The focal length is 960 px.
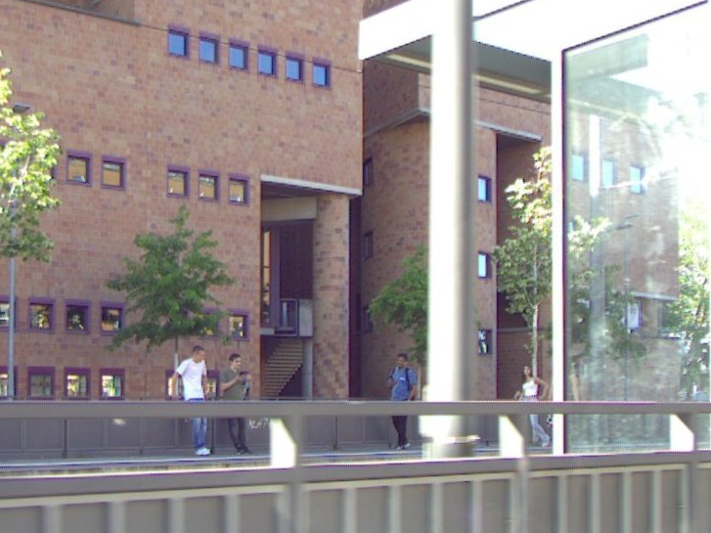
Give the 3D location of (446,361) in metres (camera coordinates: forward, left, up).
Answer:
(2.54, -0.22, -0.23)

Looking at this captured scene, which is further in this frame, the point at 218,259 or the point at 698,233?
the point at 218,259

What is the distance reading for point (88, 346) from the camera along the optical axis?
93.8 ft

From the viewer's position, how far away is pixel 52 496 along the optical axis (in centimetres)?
1001

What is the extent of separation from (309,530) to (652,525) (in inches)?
249

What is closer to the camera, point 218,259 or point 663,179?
point 218,259

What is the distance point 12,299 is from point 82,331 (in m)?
2.48

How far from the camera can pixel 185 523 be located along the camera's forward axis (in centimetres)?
885

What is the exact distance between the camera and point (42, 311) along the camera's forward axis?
3156cm

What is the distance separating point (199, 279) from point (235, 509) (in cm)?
1809

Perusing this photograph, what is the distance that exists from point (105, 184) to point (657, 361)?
118 feet

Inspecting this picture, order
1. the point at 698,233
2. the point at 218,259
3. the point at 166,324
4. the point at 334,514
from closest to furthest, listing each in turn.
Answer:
the point at 698,233
the point at 334,514
the point at 166,324
the point at 218,259

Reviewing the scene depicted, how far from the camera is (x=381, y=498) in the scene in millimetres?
11352

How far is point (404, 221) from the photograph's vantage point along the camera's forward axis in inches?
1772

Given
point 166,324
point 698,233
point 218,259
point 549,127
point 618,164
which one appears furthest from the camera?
point 618,164

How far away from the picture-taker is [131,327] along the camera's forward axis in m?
29.7

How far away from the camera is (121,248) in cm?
2620

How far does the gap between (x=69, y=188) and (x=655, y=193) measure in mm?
37179

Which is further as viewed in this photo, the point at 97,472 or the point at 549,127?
the point at 97,472

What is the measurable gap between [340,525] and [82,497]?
287 centimetres

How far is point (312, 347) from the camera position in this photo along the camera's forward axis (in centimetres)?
3567

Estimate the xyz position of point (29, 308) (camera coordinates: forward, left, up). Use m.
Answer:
(31.28, 10.93, -1.26)

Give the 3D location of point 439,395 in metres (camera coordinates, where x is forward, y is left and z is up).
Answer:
(2.54, -0.20, -0.32)
